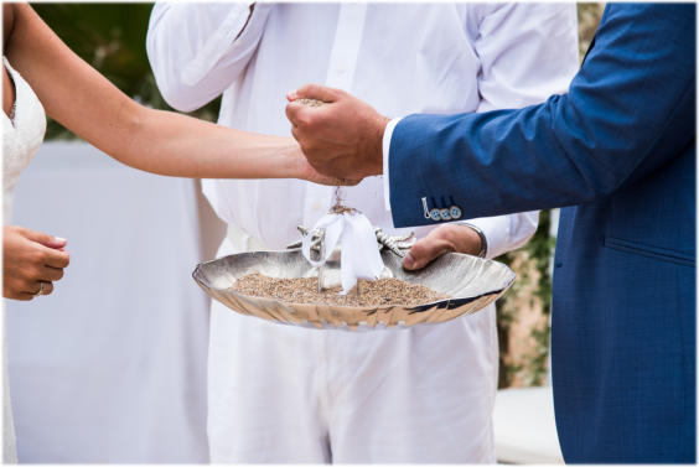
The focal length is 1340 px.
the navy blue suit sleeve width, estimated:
0.4 ft.
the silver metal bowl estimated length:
1.3 ft.
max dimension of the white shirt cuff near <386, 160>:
0.4 ft.
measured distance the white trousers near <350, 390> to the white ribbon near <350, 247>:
1.1 ft.
